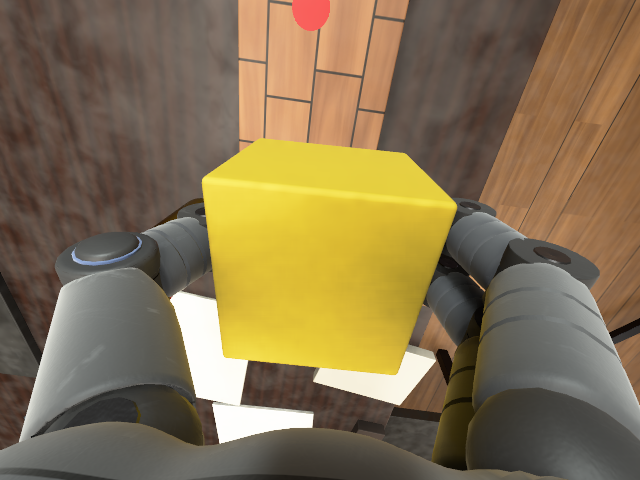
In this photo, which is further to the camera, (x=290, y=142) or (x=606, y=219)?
(x=606, y=219)

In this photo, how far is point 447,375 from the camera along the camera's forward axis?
139.0 cm

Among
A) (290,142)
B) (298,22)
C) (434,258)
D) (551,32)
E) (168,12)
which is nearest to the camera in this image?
(434,258)

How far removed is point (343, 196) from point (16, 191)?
544 millimetres

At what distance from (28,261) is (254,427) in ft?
1.769

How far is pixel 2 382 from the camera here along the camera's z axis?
2.017 feet

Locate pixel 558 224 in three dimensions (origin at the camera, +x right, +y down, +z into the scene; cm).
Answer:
(99.4, -6.5, 115.4)

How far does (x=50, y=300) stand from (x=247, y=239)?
0.616m

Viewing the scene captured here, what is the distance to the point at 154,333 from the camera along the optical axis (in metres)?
0.065

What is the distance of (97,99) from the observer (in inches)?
13.08

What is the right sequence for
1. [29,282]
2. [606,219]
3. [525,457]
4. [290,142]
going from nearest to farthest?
[525,457] → [290,142] → [29,282] → [606,219]

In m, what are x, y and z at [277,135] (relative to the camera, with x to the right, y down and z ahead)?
(-0.049, -0.120, 0.317)

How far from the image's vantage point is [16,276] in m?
0.469

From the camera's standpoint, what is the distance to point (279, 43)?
0.276m

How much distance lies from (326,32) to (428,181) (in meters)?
0.253

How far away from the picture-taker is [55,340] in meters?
0.061

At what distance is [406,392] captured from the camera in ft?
1.709

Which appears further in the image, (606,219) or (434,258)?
(606,219)

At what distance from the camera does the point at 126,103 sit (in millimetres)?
333

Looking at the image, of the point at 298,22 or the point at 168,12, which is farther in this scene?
the point at 168,12

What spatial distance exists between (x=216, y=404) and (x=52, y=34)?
65.4 cm

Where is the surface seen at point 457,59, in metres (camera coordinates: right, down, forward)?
(0.146, -0.192, 0.294)

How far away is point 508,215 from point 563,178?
22.3 cm
